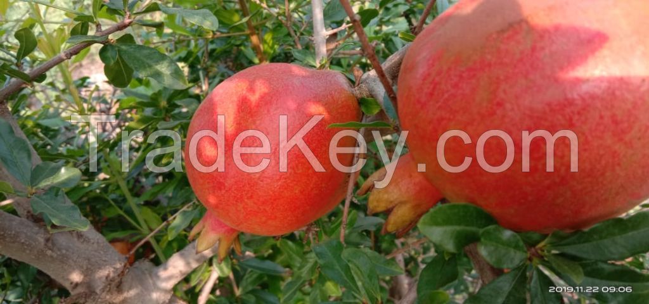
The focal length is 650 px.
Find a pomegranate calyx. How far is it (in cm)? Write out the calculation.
Pixel: (215, 236)
Opposite edges: (194, 226), (241, 249)
Size in pixels = √((241 − 194)² + (249 − 226)²) = 52 px
Real size ≈ 2.8 cm
Distance from the camera = focal length × real size ÷ size in pixels = 650 × 2.8 ÷ 52 = 35.0 cm
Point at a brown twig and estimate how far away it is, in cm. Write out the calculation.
Pixel: (350, 190)
Opposite edges: (341, 242), (363, 115)
Size in pixels = √((363 − 341)² + (242 − 115)²) = 129 px
Real size ≈ 5.9 cm
Distance from the camera = focal length × real size ÷ size in pixels = 650 × 5.9 ÷ 129 = 29.7 cm
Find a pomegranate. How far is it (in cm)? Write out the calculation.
Pixel: (264, 116)
Opposite edges: (203, 247), (322, 71)
Size in pixels = √((322 − 203)² + (247 − 71)²) = 212 px
Real size ≈ 10.2 cm
Distance from the camera = focal length × real size ÷ size in pixels = 650 × 10.2 ÷ 212 = 31.3 cm
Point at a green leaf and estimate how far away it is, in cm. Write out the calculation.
Pixel: (454, 225)
Opposite edges: (419, 229), (495, 220)
Size in pixels = √((495 − 419)² + (229 − 220)²) = 77 px
Real size ≈ 2.7 cm
Distance from the camera = focal length × real size ÷ size in pixels = 650 × 2.7 ÷ 77 = 22.8 cm
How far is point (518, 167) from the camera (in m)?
0.222
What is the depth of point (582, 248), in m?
0.237
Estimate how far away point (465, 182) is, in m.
0.234
